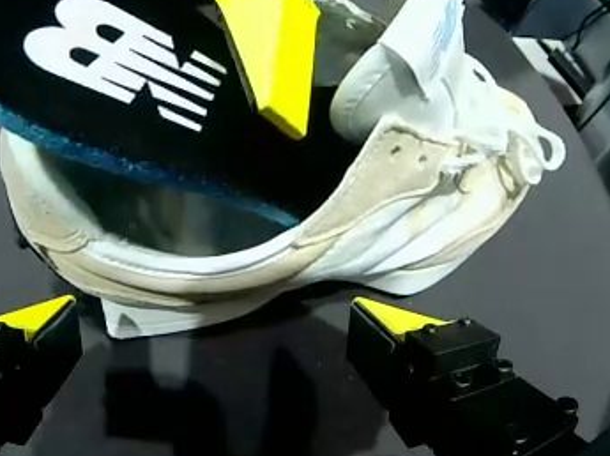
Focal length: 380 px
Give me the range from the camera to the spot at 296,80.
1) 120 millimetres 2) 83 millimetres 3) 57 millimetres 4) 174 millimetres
2
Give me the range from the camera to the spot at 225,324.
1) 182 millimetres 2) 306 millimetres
1
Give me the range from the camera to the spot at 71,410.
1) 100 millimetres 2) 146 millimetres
2
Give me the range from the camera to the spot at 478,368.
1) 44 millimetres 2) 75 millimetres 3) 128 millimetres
2
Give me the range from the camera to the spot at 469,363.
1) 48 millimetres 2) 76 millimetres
2
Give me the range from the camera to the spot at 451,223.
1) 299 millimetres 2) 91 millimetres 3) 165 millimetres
3
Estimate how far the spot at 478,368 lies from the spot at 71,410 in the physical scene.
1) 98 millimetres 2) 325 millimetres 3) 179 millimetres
3
